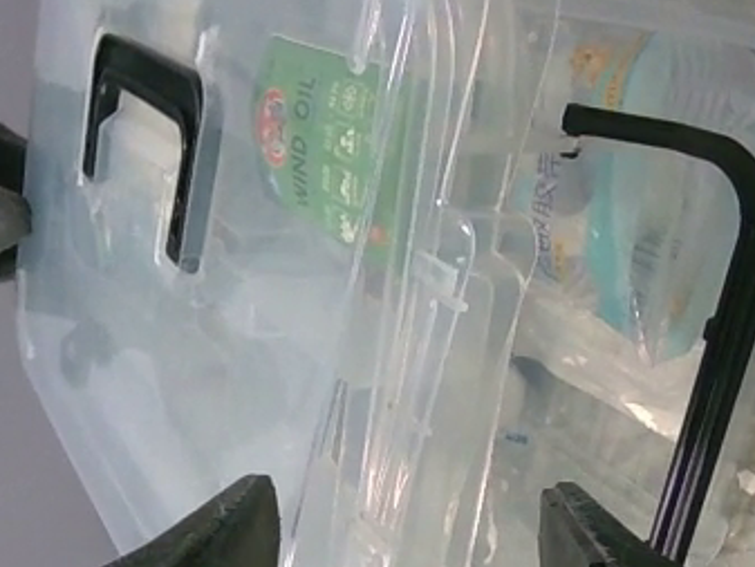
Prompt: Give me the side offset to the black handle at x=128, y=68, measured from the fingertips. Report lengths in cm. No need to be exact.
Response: 8 to the left

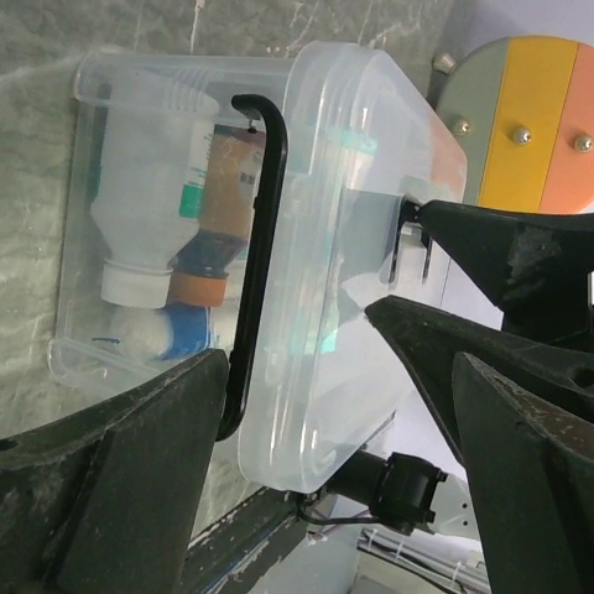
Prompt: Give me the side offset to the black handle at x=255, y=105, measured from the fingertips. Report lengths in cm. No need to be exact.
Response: 3 to the left

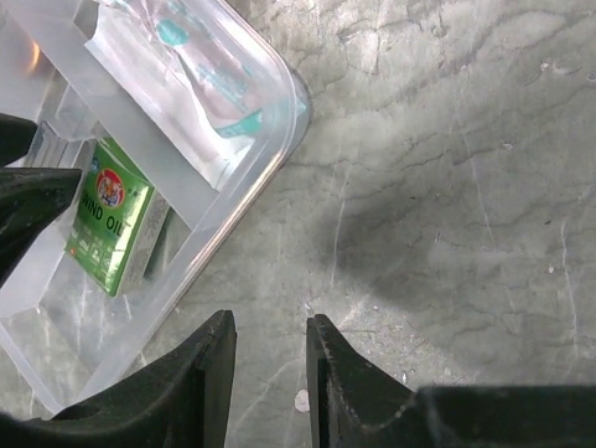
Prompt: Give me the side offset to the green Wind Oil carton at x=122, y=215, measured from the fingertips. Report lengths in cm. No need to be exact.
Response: 6 to the left

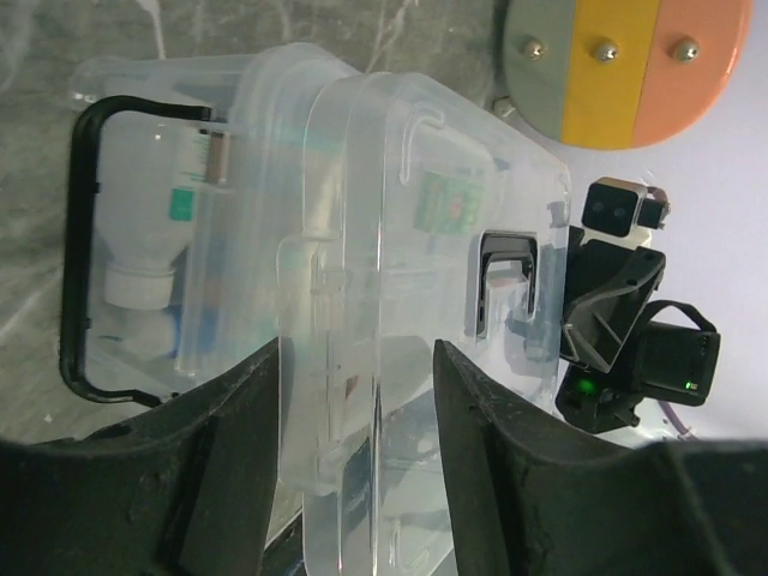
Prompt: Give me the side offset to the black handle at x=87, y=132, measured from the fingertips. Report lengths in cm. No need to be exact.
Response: 10 to the left

